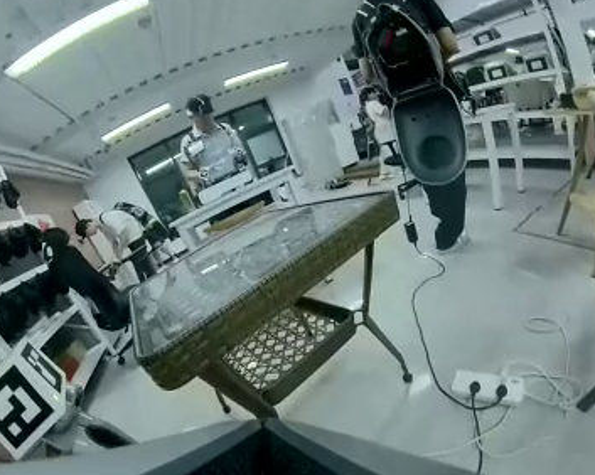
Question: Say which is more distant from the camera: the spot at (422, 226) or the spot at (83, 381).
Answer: The spot at (422, 226)

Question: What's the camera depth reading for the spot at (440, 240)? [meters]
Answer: 1.52 m

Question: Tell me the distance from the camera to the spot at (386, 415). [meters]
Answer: 0.67 m

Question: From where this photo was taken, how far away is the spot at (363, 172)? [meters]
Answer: 4.94 m

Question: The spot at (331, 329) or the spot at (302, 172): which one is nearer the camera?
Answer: The spot at (331, 329)

